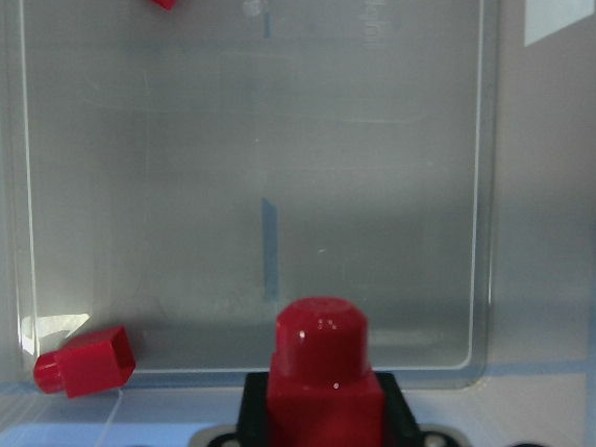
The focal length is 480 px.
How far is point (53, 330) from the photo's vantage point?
0.328 meters

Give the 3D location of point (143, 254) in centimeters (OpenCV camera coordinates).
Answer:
(-10.6, 2.1, 32.7)

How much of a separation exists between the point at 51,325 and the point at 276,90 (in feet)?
0.730

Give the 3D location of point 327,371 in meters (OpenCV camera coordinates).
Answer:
(0.009, 0.046, 0.149)

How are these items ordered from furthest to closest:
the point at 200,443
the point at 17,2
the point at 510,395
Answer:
the point at 510,395 > the point at 17,2 > the point at 200,443

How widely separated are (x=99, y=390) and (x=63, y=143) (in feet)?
0.533

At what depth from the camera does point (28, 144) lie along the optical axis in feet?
1.033

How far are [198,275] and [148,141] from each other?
97mm

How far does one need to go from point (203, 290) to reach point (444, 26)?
0.794 feet

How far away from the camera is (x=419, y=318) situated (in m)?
0.344

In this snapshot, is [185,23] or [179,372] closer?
[185,23]

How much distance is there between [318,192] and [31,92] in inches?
7.87

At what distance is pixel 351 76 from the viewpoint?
0.323m

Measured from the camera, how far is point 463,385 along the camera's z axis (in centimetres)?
35.0

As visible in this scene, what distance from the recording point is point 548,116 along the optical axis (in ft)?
1.102

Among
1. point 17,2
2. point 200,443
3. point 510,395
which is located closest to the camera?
point 200,443

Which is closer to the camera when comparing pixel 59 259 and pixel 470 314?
pixel 59 259

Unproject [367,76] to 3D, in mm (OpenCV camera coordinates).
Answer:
(46, -99, 324)

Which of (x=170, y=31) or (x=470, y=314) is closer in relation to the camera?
(x=170, y=31)

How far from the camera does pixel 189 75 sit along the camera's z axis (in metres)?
0.317

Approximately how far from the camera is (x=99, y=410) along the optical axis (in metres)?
0.318

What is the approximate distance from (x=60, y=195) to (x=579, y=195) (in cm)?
35.9

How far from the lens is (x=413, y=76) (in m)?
0.326
